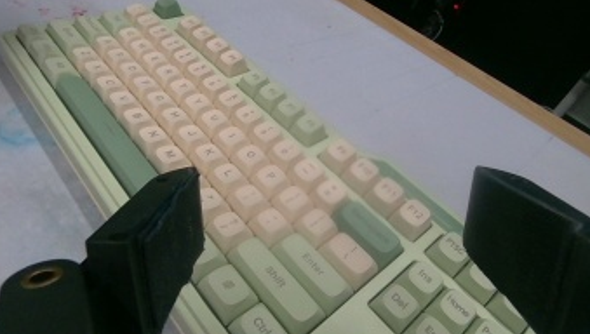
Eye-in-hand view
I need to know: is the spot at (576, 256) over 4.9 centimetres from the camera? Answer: Yes.
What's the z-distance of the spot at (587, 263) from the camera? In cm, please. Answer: 6.4
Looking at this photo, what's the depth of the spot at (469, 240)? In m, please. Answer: 0.095
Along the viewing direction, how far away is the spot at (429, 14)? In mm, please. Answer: 1798
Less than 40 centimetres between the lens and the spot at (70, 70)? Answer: Yes.
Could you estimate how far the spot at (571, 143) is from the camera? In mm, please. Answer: 388
